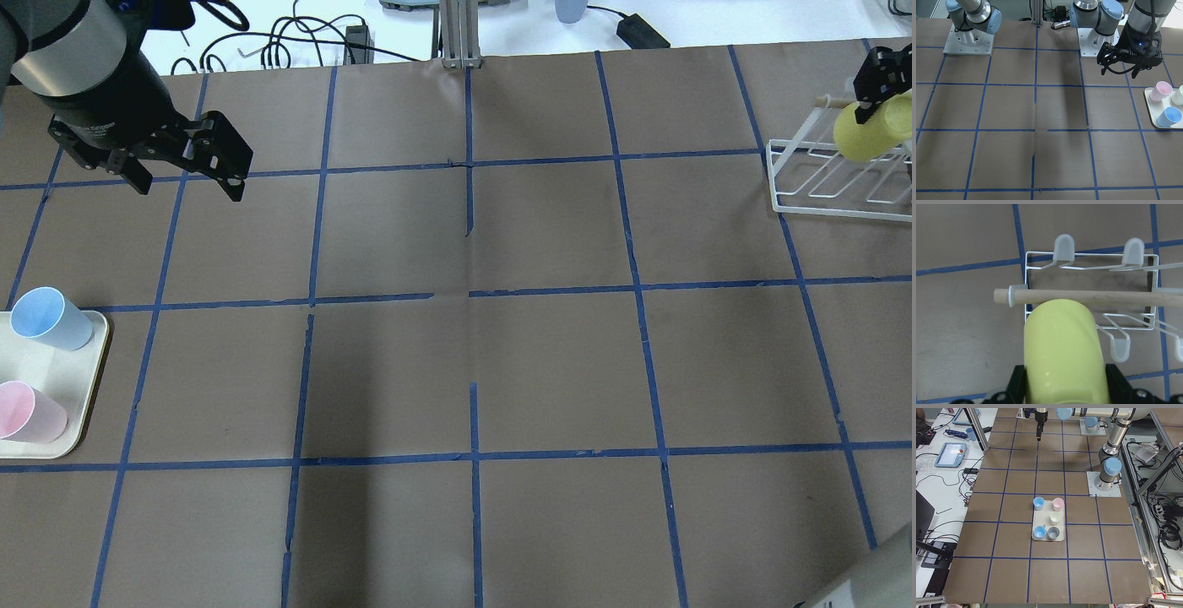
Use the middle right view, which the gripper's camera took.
Please tell me the depth of point (1122, 367) as seen from the camera. -> In this image, the depth of point (1122, 367) is roughly 14.4 inches.
camera to the wooden peg located at (1082, 296) longer than camera to point (991, 281)? (yes/no) -> No.
So how far away from us is point (983, 279) in this picture? -> The z-distance from the camera to point (983, 279) is 13.4 inches.
nearer the camera? point (933, 322) or point (1027, 364) -> Of point (933, 322) and point (1027, 364), the lower depth value goes to point (1027, 364).
Point (1007, 327) from the wooden peg located at (1082, 296), distance? -> The estimated distance from the wooden peg located at (1082, 296) to point (1007, 327) is 8.4 inches.
